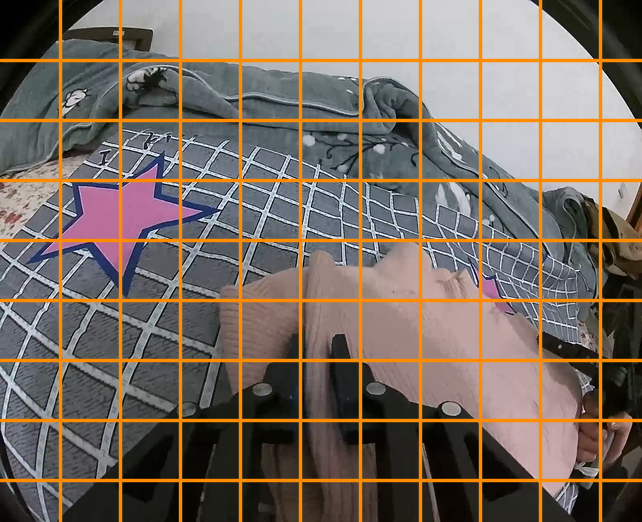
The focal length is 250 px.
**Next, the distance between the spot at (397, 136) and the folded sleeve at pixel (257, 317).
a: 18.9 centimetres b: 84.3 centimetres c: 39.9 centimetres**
c

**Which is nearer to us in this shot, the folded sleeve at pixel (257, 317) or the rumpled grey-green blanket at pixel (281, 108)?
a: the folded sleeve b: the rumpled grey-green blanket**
a

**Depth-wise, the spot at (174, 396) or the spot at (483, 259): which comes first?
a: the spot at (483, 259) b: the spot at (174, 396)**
b

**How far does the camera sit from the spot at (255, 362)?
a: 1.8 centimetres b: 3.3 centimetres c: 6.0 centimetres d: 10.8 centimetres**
d

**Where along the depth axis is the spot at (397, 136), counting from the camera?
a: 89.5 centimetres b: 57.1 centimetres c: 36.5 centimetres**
c

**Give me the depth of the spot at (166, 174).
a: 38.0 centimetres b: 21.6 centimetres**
b

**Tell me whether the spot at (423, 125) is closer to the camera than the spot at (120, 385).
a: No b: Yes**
a

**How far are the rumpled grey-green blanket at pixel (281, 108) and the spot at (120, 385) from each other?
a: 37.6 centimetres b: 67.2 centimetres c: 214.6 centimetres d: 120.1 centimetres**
a

